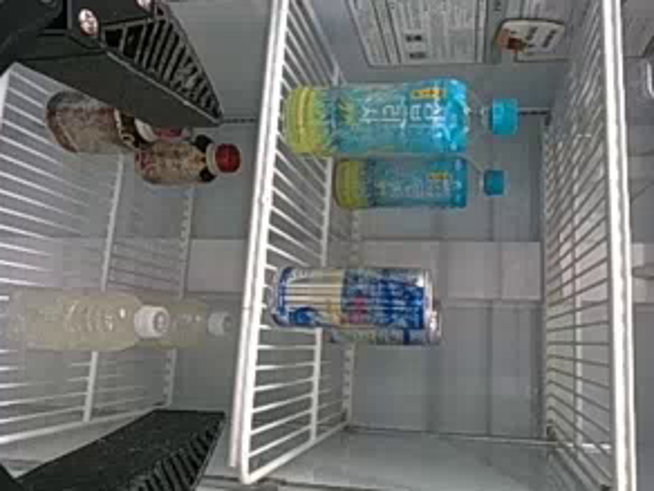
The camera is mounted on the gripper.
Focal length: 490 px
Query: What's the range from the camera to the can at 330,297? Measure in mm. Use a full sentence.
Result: The distance from the camera to the can at 330,297 is 398 mm.
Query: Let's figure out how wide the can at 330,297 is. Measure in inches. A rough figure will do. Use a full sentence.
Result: Edge to edge, the can at 330,297 spans 2 in.
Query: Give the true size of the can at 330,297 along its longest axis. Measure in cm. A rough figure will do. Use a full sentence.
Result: The length of the can at 330,297 is about 13 cm.
